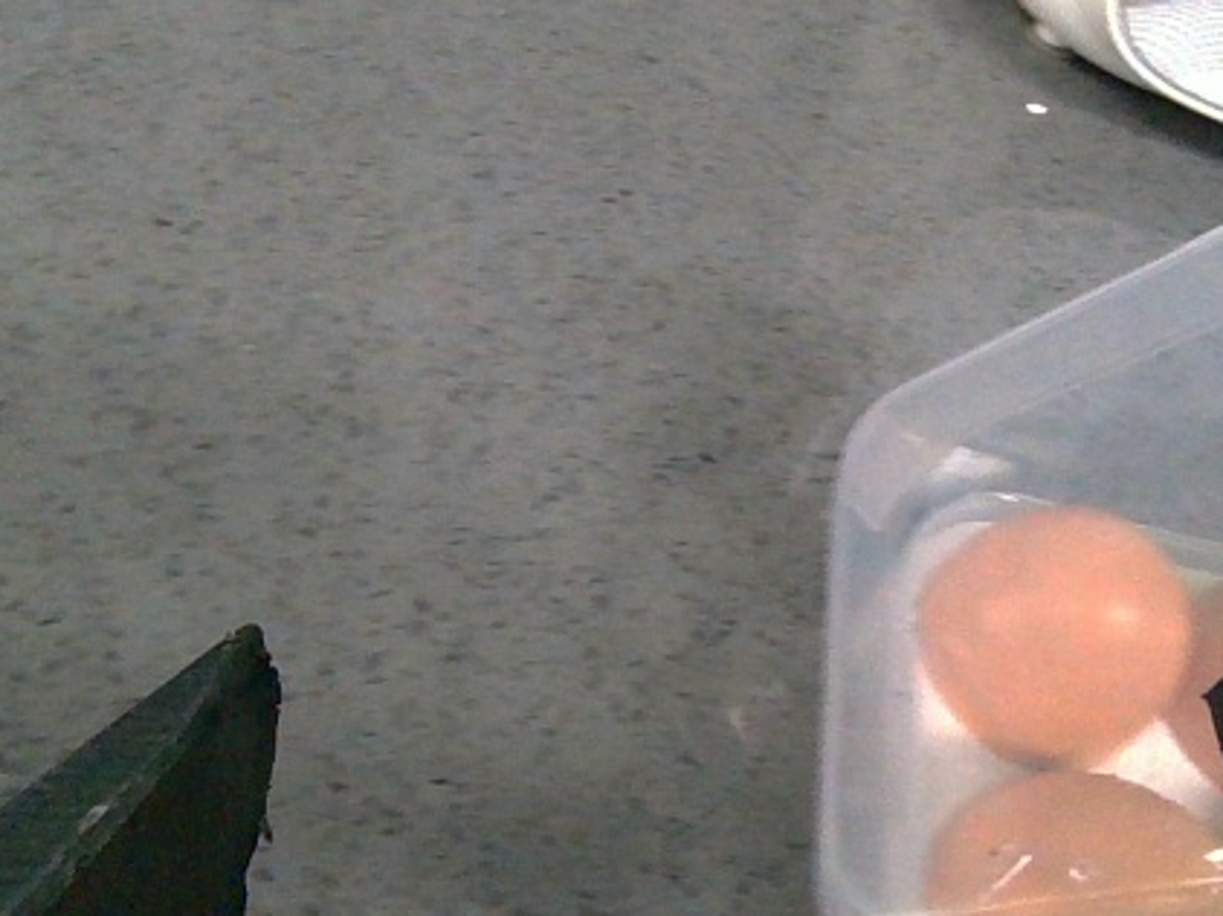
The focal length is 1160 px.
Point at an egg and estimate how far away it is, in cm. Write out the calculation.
Location: (1053, 624)
Edges: (982, 532), (1132, 731)
Apparent span = √((1132 - 982)² + (731 - 532)²) = 249 px
Real span ≈ 3.8 cm
Distance = focal length · real span / apparent span = 1160 · 3.8 / 249 = 17.7 cm
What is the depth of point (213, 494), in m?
0.224
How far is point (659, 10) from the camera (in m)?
0.353
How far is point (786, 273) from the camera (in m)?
0.296
